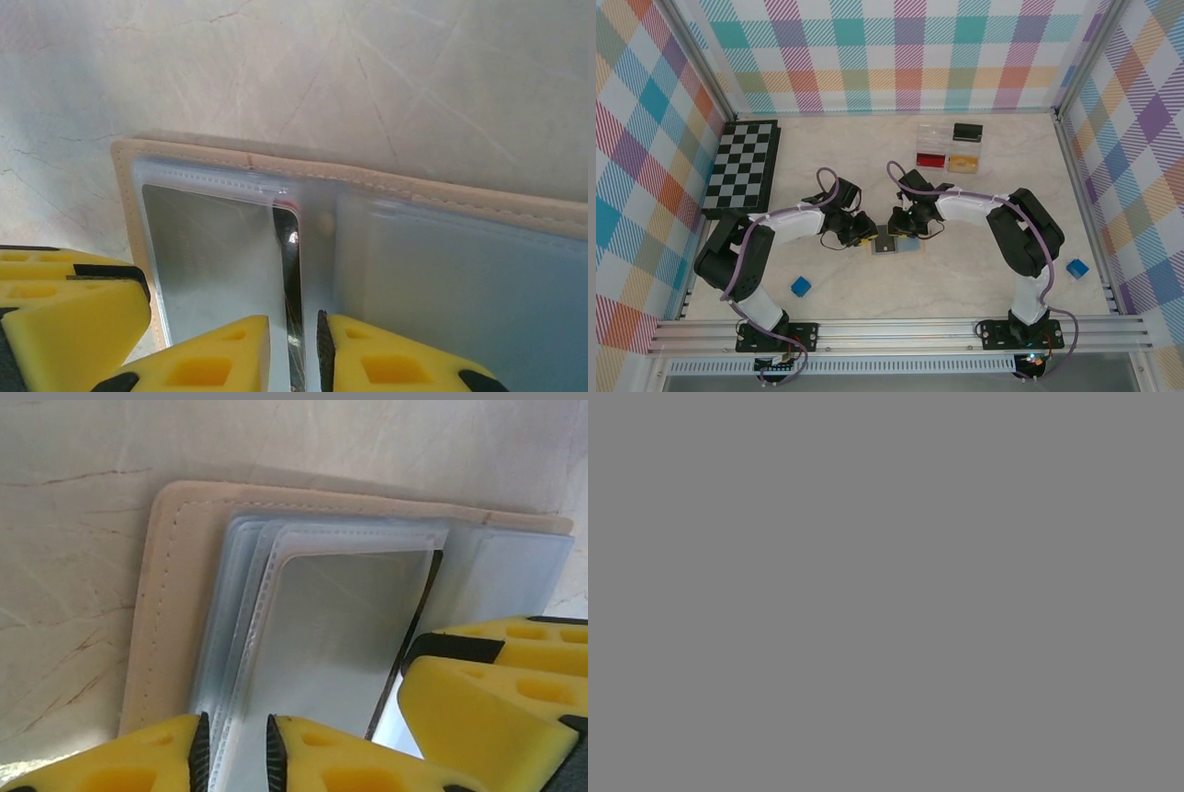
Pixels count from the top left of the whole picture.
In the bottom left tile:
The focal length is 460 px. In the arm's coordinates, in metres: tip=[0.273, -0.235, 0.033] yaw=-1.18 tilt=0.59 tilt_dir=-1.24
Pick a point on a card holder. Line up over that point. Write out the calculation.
Card holder: at (158, 610)
Going straight down, the gripper lands at: (206, 701)
Gap right in the picture ≈ -0.008 m
Gap up in the picture ≈ 0.026 m
Picture right, in the arm's axes = (cos(yaw), sin(yaw)) = (cos(-1.18), sin(-1.18)) = (0.381, -0.925)
Picture up, in the arm's axes = (-sin(yaw), cos(yaw)) = (0.925, 0.381)
Move = gap right × picture right + gap up × picture up = -0.008 × (0.381, -0.925) + 0.026 × (0.925, 0.381) = (0.021, 0.017) m
Target = tip + move = (0.273, -0.235) + (0.021, 0.017) = (0.294, -0.218) m
Distance to move = √(0.021² + 0.017²) = 0.027 m
Already lined up (within 0.02 m)? 0.027 ≥ 0.02, so no
